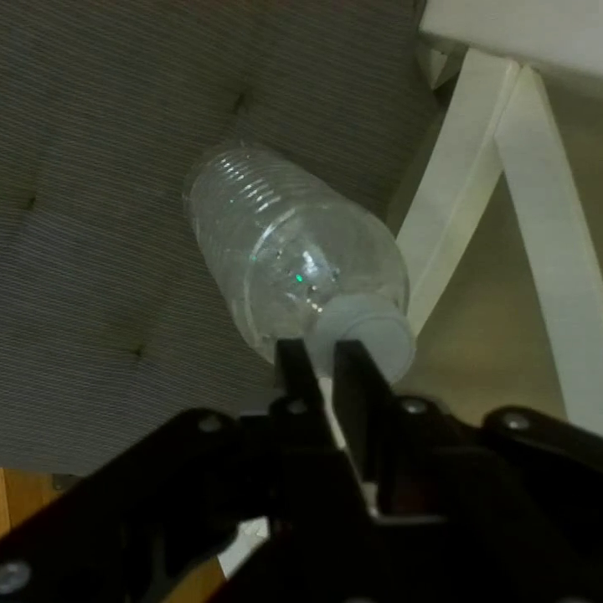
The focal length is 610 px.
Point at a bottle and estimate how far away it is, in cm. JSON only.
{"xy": [301, 254], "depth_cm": 19.7}
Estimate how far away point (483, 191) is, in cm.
30.0
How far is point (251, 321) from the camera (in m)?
0.20
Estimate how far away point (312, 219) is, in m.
0.20
